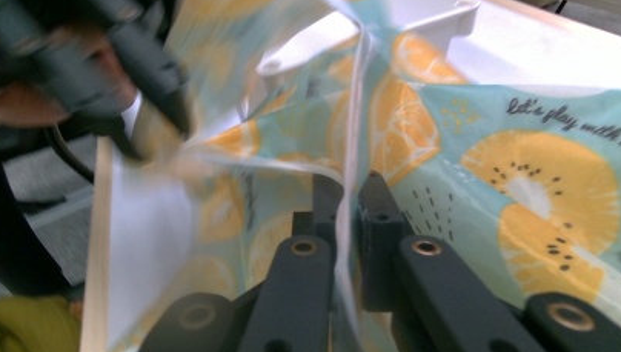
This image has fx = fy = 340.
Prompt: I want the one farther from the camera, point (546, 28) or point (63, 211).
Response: Point (63, 211), I'd say.

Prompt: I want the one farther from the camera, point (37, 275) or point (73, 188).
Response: Point (73, 188), I'd say.

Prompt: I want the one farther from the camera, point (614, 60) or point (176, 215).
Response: Point (614, 60), I'd say.

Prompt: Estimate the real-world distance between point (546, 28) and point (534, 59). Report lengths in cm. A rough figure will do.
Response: approx 7cm

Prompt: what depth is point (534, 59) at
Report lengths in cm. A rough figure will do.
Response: Roughly 35cm from the viewpoint.

